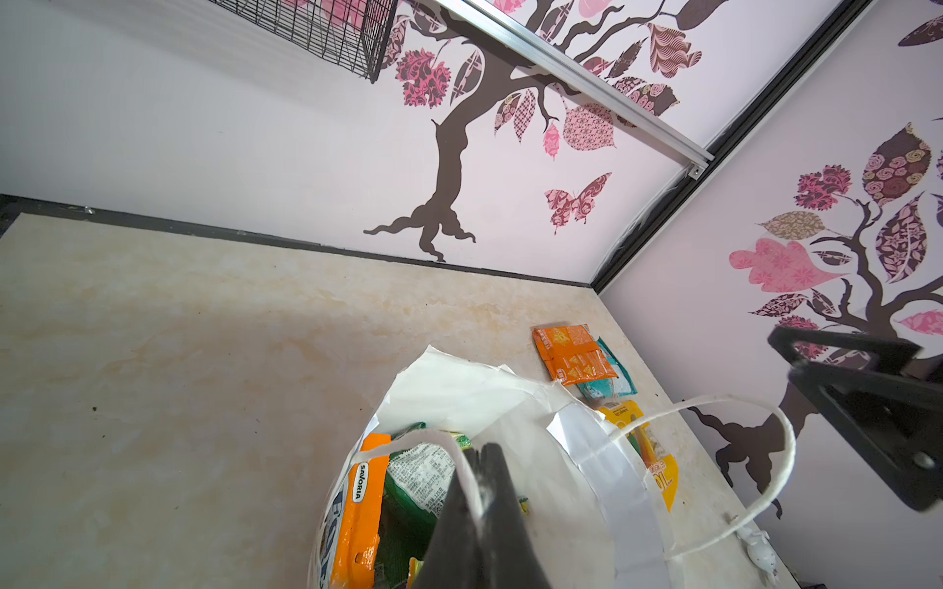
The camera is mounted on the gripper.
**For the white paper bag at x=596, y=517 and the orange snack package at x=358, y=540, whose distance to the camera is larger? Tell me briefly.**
Farther: the white paper bag

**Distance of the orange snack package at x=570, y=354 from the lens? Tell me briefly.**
67.5 centimetres from the camera.

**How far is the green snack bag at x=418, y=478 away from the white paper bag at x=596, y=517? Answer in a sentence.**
It's about 15.9 centimetres.

